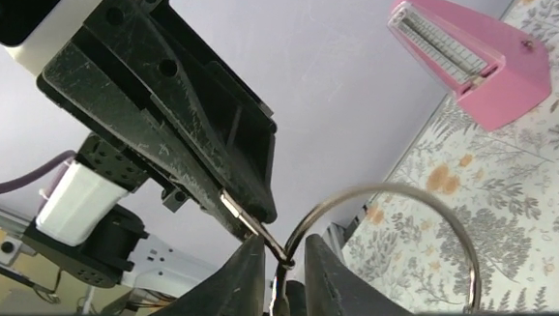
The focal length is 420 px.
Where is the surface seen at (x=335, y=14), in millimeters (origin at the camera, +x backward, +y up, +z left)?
(-748, 250, -97)

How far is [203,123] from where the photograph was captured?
0.572 ft

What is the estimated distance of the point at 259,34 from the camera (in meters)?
0.754

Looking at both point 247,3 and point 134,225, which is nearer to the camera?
point 134,225

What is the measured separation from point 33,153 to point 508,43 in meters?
0.823

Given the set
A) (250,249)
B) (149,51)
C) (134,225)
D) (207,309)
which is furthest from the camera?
(134,225)

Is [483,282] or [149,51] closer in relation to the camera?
[149,51]

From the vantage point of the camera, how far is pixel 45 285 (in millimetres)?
942

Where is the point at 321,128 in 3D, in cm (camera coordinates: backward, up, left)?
(-82.2, 5.7, -8.2)

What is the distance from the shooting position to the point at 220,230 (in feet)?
2.917

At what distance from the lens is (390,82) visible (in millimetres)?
794

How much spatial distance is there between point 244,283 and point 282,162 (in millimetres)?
751

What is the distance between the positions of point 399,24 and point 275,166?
412 mm

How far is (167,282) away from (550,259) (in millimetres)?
434

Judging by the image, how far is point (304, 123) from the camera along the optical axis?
0.816 meters

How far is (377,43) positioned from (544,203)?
441mm

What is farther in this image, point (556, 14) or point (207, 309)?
point (556, 14)

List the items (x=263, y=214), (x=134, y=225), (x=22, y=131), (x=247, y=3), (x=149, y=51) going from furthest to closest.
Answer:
(x=22, y=131) > (x=247, y=3) > (x=134, y=225) > (x=149, y=51) > (x=263, y=214)

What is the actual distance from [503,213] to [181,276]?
40.1 centimetres

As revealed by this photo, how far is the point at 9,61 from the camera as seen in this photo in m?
0.752

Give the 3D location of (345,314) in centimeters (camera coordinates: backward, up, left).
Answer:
(-7.1, -2.7, -1.2)

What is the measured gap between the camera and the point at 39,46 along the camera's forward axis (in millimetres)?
207

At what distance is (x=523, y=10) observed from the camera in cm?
62.4
